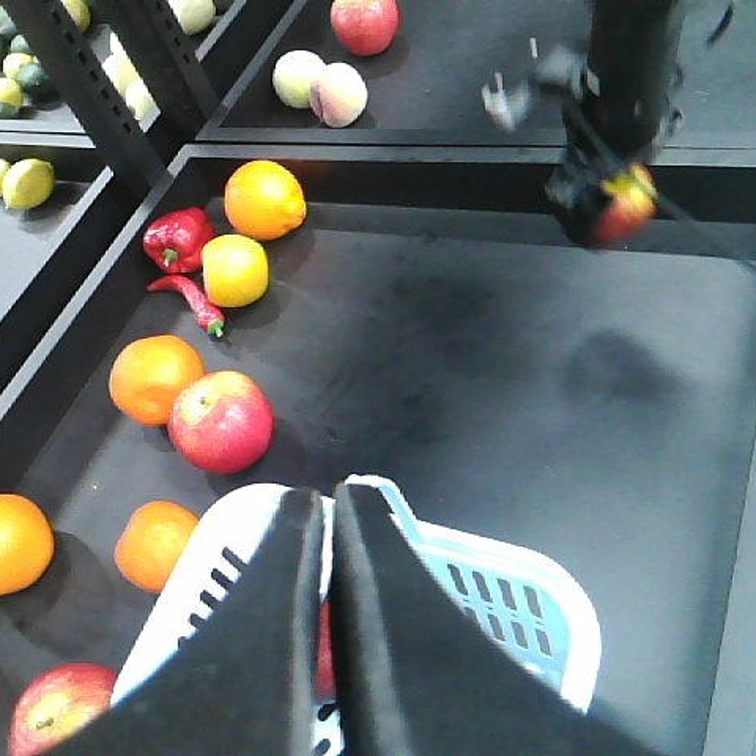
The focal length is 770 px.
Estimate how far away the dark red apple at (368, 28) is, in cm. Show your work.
Physical span ~ 9.3 cm
Edge pixels: (333, 28), (397, 28)
Span in pixels = 397 - 333 = 64 px
Distance from the camera = focal length * physical span / span in pixels = 770 * 9.3 / 64 = 111.9 cm
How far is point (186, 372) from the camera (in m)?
0.781
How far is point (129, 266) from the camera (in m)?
0.944
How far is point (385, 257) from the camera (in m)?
0.876
